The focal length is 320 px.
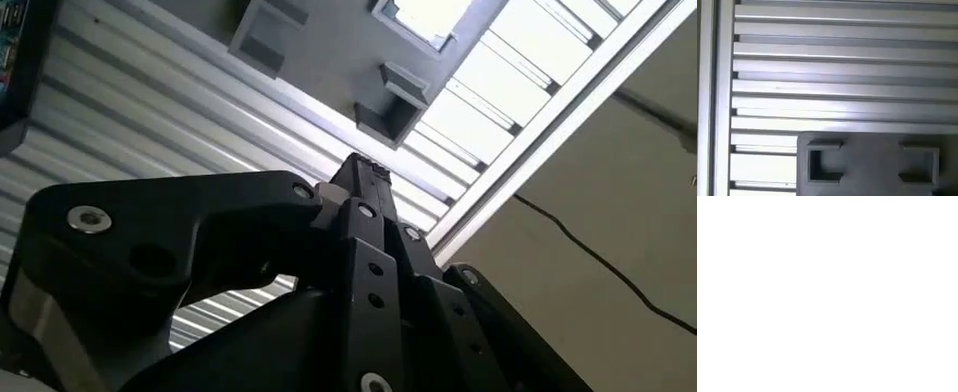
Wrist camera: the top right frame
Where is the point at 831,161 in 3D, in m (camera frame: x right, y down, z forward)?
(0.005, 0.068, 0.329)

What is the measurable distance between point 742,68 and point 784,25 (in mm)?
65

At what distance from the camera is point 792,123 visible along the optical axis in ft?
1.119

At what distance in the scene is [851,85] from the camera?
338 millimetres

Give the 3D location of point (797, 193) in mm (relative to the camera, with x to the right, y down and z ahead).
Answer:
(-32, 101, 330)

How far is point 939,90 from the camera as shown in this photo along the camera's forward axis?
0.330 meters

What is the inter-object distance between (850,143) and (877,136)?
0.030 m

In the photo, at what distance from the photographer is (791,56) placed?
34.5cm

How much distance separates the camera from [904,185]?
1.054 ft

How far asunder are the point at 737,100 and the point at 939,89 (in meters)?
0.218

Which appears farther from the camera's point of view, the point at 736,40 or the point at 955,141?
the point at 736,40

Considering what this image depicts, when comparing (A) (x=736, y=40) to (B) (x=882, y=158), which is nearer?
(B) (x=882, y=158)

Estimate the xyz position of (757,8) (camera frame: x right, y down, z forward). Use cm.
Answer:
(-7.4, -9.5, 34.9)

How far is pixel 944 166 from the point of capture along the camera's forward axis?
12.64 inches

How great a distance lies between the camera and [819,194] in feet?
1.076

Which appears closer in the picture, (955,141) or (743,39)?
(955,141)

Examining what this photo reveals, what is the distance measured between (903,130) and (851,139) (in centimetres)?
5.7

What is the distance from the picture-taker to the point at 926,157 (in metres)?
0.309

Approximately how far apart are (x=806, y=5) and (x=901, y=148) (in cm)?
18.0

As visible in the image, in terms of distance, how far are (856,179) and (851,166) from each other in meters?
0.015

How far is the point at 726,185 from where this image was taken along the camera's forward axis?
1.126 feet
